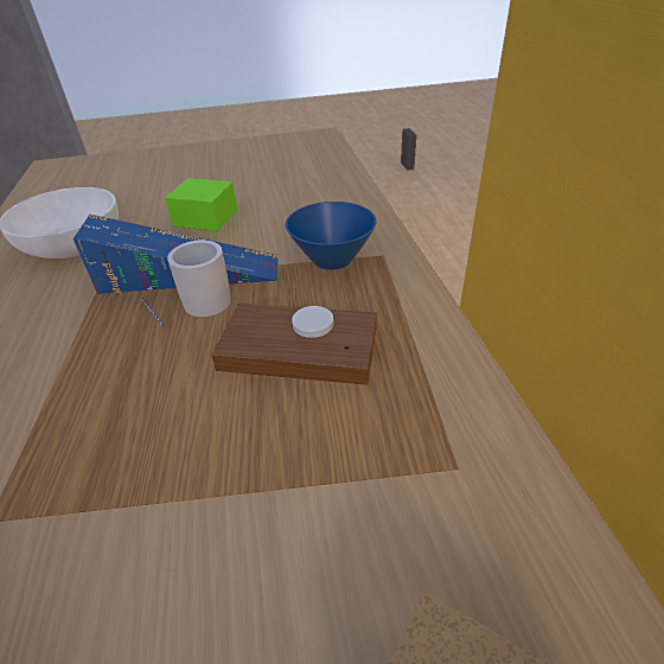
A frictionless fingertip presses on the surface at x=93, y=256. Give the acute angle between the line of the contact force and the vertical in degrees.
90
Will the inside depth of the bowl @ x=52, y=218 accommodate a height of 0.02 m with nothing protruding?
Yep
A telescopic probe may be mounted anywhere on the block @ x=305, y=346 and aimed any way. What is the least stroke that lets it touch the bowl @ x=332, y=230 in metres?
0.08
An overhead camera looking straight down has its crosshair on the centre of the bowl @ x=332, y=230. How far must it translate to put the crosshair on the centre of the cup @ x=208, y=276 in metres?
0.16
